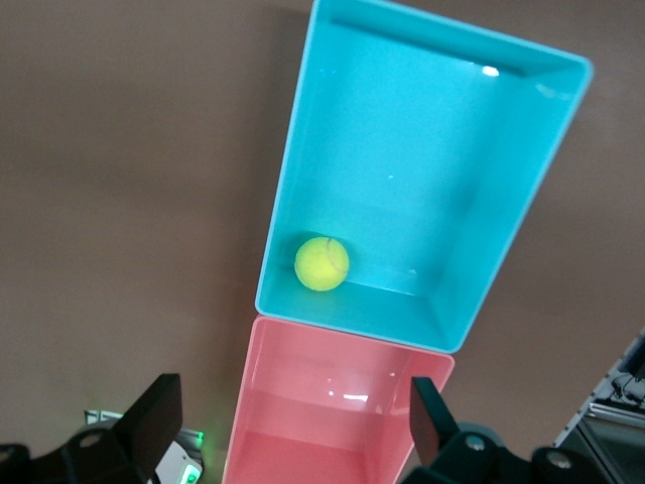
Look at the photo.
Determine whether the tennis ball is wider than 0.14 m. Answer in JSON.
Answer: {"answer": false}
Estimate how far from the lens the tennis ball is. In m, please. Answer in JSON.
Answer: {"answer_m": 0.448}
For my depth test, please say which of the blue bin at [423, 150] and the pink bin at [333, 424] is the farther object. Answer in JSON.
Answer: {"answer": "pink bin"}
